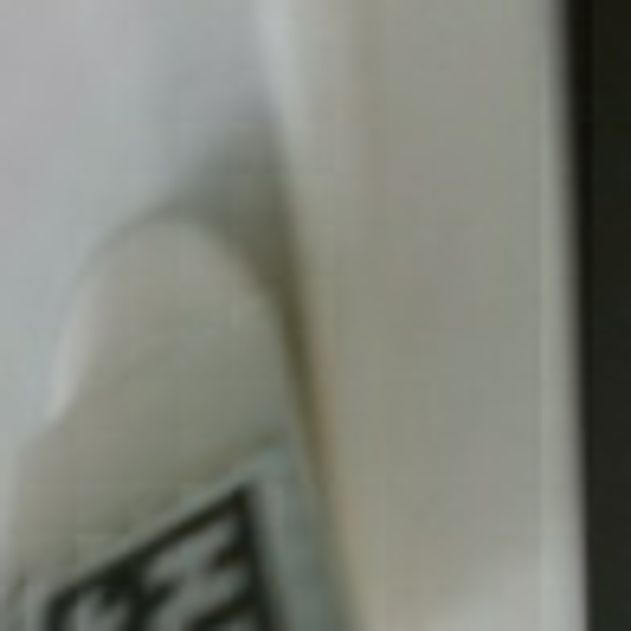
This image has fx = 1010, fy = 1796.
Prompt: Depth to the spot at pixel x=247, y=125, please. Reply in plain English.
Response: From the lens, the spot at pixel x=247, y=125 is about 0.134 metres away.

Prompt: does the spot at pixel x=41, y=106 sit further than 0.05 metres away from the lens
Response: Yes

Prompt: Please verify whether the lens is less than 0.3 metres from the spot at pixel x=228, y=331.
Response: Yes

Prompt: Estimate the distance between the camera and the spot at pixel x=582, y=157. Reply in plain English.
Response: The photo places the spot at pixel x=582, y=157 at a depth of 0.145 metres.

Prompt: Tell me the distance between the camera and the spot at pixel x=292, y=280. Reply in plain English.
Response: From where the picture was taken, the spot at pixel x=292, y=280 is about 0.136 metres away.

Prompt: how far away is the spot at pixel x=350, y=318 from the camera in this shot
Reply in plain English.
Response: The spot at pixel x=350, y=318 has a depth from the camera of 0.114 metres.

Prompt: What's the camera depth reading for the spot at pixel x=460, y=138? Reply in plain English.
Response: From the look of it, the spot at pixel x=460, y=138 is 0.113 metres from the camera.

